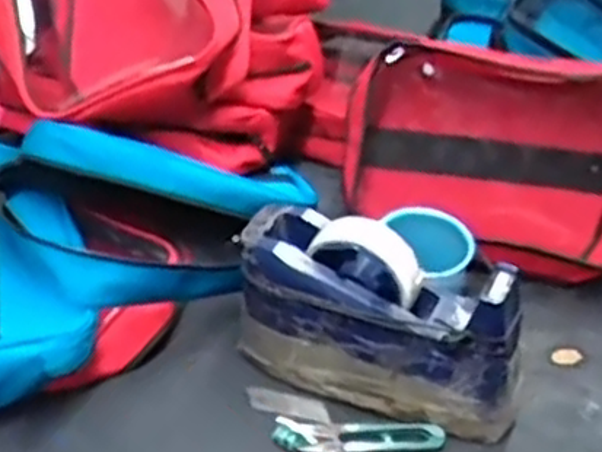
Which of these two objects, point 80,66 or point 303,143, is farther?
point 303,143

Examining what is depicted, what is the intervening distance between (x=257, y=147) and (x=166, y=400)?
0.833 ft

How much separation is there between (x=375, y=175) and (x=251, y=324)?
0.609 ft

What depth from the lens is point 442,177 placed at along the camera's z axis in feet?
2.470

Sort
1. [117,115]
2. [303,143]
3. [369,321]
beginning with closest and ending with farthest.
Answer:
[369,321] < [117,115] < [303,143]

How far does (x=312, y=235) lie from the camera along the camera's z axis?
643mm

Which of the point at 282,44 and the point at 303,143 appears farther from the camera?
the point at 303,143

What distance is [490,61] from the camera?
714mm

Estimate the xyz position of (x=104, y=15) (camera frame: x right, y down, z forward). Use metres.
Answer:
(-0.167, -0.178, 0.748)

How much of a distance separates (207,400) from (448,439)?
174mm

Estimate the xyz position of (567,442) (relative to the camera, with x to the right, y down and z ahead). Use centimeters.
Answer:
(18.7, 15.2, 60.6)

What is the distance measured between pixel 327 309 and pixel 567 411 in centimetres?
19.6

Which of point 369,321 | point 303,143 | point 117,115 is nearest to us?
point 369,321

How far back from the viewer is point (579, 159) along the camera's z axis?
0.778m

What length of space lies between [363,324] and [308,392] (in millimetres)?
84

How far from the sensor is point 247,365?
65.9 centimetres

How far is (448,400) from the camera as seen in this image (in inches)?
23.41

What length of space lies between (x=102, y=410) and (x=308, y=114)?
0.378 meters

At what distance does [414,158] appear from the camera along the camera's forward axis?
74.9cm

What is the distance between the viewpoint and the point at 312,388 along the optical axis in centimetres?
63.9

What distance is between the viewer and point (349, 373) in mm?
617

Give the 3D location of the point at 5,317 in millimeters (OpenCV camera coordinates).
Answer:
(-199, 62, 587)

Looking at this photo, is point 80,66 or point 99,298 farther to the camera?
point 80,66
